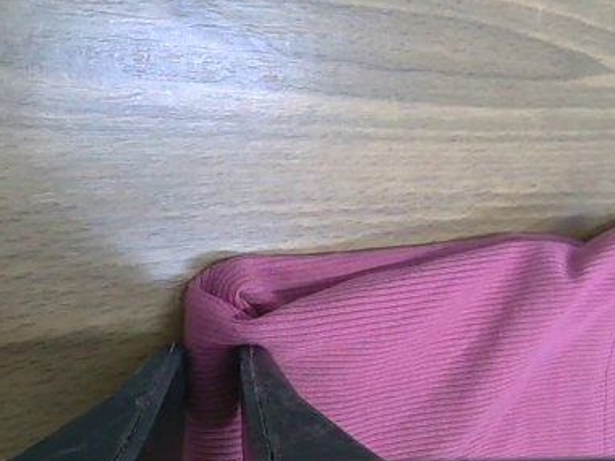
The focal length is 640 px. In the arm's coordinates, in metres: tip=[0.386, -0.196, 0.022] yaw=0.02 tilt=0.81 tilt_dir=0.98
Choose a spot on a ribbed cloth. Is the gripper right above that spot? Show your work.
Ribbed cloth: pixel (525, 345)
Going straight down, the gripper lands at: (211, 354)
Error right in the image ≈ 0.105 m
Error up in the image ≈ -0.015 m
Image right, in the arm's axes = (cos(yaw), sin(yaw)) = (cos(0.02), sin(0.02)) = (1.000, 0.020)
Image up, in the arm's axes = (-sin(yaw), cos(yaw)) = (-0.020, 1.000)
Move = error right · image right + error up · image up = 0.105 · (1.000, 0.020) + (-0.015) · (-0.020, 1.000) = (0.105, -0.013) m
Target = tip + move = (0.386, -0.196) + (0.105, -0.013) = (0.491, -0.209) m
Distance to move = √(0.105² + (-0.013)²) = 0.106 m
Lined up (within 0.02 m)? 0.106 ≥ 0.02, so no
